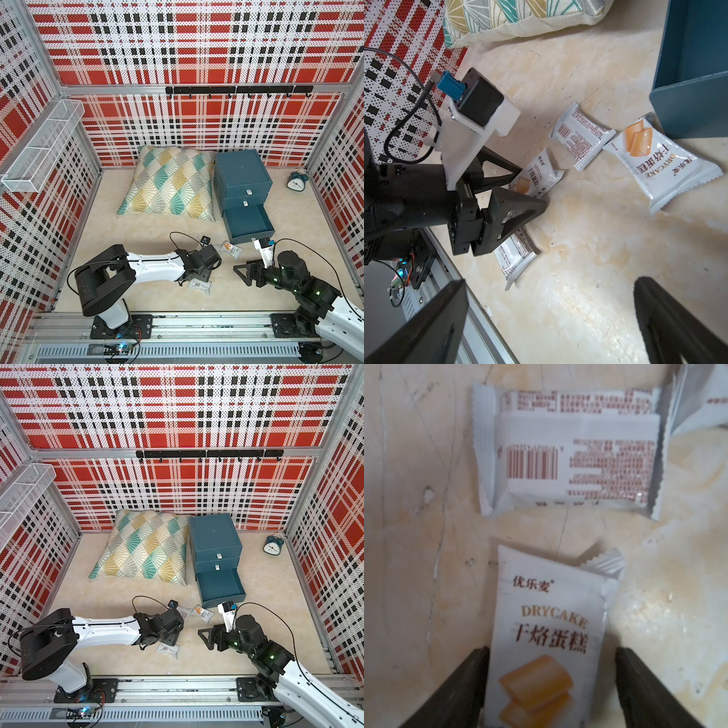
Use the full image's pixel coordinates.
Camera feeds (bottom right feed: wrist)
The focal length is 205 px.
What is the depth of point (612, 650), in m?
0.099
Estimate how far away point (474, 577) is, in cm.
9.8
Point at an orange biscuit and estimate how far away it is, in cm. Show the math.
Pixel: (546, 616)
Endpoints: (492, 633), (602, 642)
Size in the image = √((602 - 492)² + (642 - 633)²) = 110 px
Physical size ≈ 4.4 cm
Distance from the camera = focal length · physical size / size in the image = 205 · 4.4 / 110 = 8.2 cm
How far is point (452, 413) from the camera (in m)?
0.096
